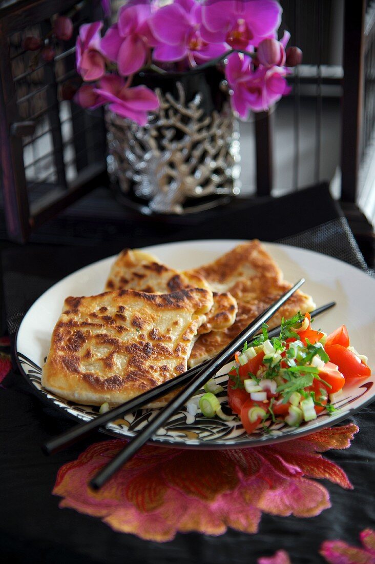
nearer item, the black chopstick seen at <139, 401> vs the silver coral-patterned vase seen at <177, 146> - the black chopstick
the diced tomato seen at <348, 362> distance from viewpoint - 66 cm
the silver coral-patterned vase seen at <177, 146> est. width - 15 cm
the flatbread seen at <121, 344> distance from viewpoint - 67 cm
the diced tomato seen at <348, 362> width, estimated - 3 cm
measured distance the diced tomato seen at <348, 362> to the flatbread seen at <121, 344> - 16 cm
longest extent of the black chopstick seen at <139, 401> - 21 cm
